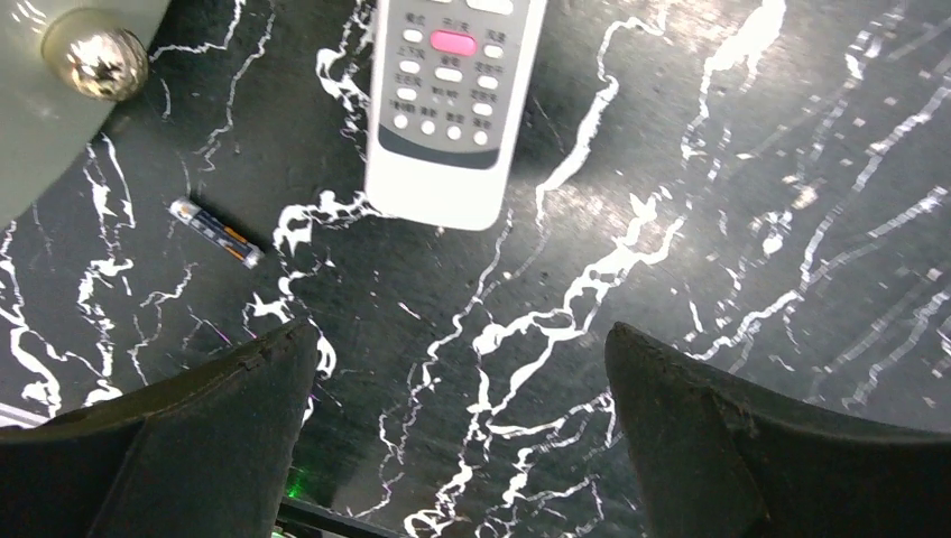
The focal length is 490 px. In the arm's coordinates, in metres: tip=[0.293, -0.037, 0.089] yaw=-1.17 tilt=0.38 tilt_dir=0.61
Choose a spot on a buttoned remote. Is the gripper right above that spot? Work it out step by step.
Buttoned remote: pixel (454, 108)
Where the gripper would land: (474, 234)
Gap right in the picture ≈ -0.007 m
Gap up in the picture ≈ 0.056 m
Picture right, in the arm's axes = (cos(yaw), sin(yaw)) = (cos(-1.17), sin(-1.17)) = (0.390, -0.921)
Picture up, in the arm's axes = (-sin(yaw), cos(yaw)) = (0.921, 0.390)
Move = gap right × picture right + gap up × picture up = -0.007 × (0.390, -0.921) + 0.056 × (0.921, 0.390) = (0.049, 0.028) m
Target = tip + move = (0.293, -0.037) + (0.049, 0.028) = (0.342, -0.009) m
Length of the move = √(0.049² + 0.028²) = 0.056 m
Lined up (within 0.02 m)? 0.056 ≥ 0.02, so no
